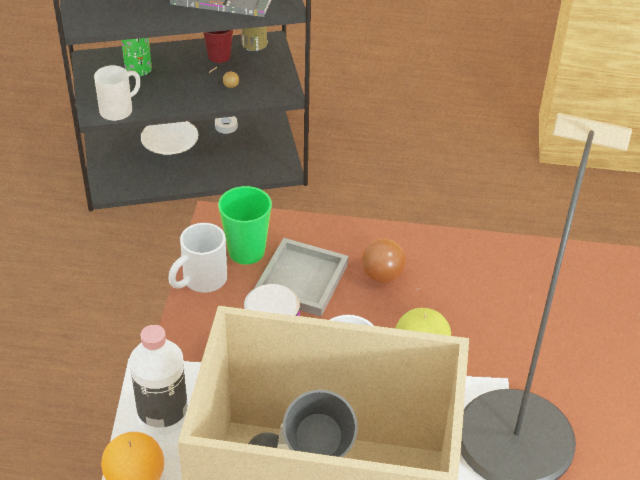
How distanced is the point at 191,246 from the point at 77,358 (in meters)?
0.918

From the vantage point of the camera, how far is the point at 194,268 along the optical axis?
5.314 ft

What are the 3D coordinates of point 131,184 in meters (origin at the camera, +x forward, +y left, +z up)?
(2.862, 0.483, 0.142)

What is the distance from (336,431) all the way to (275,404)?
5.09 inches

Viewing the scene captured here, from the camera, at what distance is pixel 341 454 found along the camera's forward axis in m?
1.258

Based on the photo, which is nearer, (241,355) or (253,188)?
(241,355)

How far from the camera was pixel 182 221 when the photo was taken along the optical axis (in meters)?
2.793

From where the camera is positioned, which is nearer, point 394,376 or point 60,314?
point 394,376

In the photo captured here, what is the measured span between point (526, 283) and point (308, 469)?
0.610 metres

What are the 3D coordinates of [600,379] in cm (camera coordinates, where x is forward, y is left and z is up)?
(155.1, -38.9, -19.4)

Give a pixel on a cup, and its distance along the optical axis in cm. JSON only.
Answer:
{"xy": [320, 424], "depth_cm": 133.9}

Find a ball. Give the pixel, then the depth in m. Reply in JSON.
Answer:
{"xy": [383, 260], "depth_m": 1.629}

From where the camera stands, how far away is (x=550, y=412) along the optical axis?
1.485 meters

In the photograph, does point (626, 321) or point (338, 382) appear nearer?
point (338, 382)

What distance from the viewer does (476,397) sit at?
4.939ft

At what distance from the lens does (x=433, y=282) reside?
1.677 m

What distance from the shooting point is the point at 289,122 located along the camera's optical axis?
308.5 centimetres

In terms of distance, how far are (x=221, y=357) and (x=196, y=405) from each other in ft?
0.396

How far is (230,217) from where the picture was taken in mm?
1689
